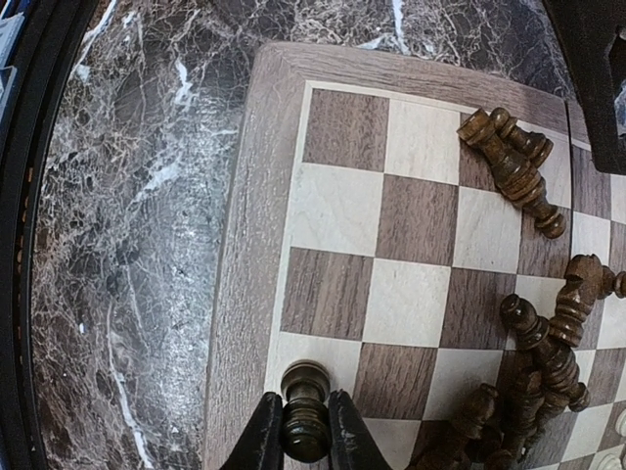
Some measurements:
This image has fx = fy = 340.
estimated depth of the dark pawn at x=305, y=392:
97 millimetres
nearer item, the board at x=244, y=244 vs the worktop at x=127, y=244:
the board
the surface at x=91, y=406 depth (from camera):
142 millimetres
